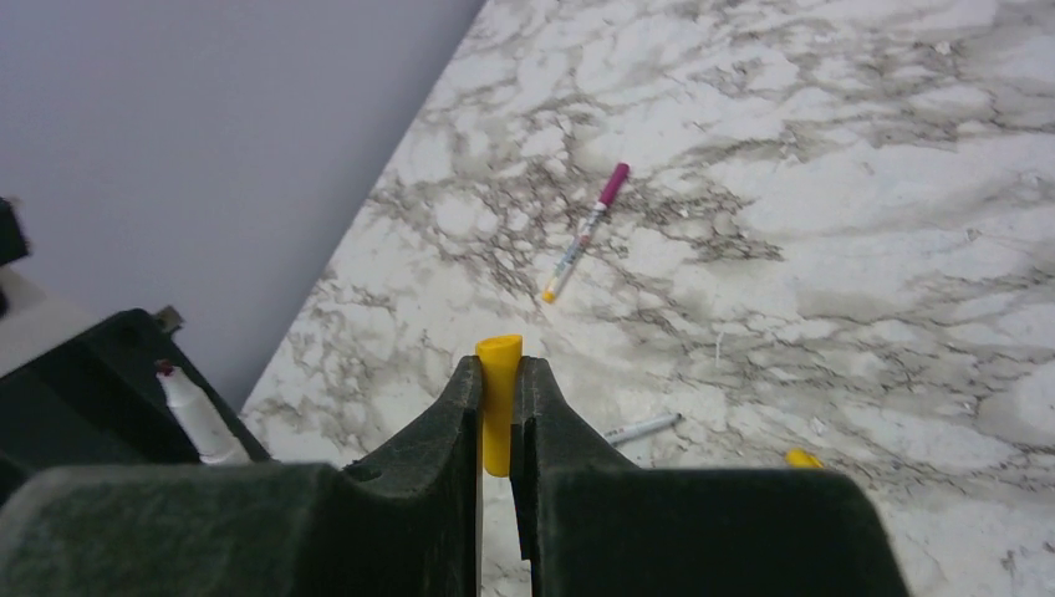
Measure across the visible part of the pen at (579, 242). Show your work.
Actual size ≈ 14.1 cm
Edges: (545, 300), (626, 164)
Size in the image = √((626 - 545)² + (300 - 164)²) = 158 px
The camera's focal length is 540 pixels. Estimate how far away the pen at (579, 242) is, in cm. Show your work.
Distance from the camera = focal length · actual size / size in the image = 540 · 14.1 / 158 = 48.2 cm
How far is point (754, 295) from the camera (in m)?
0.373
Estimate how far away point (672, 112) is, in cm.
48.9
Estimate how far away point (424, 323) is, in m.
0.555
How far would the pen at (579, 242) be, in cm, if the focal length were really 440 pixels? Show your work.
Distance from the camera = focal length · actual size / size in the image = 440 · 14.1 / 158 = 39.3 cm
